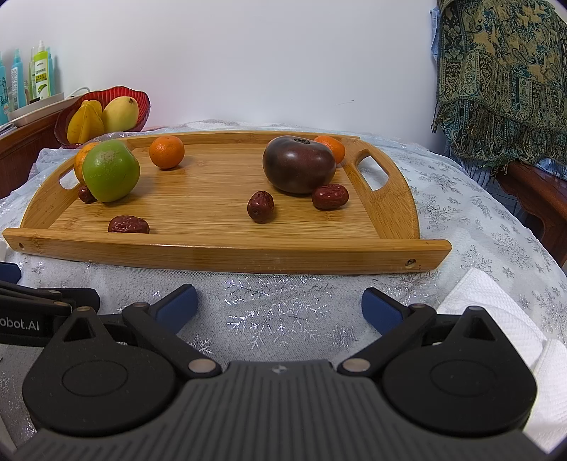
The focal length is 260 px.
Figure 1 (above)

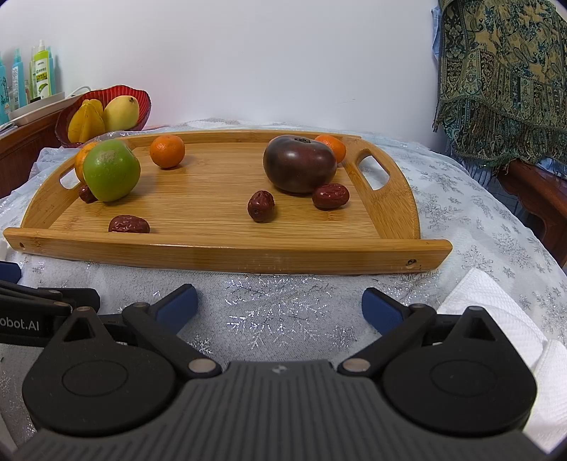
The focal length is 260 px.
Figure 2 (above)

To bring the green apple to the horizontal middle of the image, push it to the right.
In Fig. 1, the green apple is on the left.
